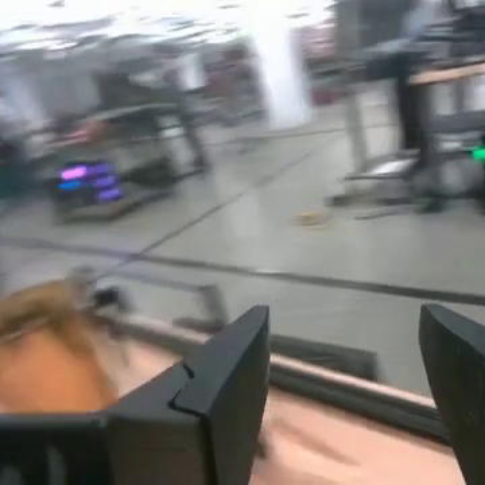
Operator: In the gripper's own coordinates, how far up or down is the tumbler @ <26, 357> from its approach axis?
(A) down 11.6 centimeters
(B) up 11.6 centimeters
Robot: A
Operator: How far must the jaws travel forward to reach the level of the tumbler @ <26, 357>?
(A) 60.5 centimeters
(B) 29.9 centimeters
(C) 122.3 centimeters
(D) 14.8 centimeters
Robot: D
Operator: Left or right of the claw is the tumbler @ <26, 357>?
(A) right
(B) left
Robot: B
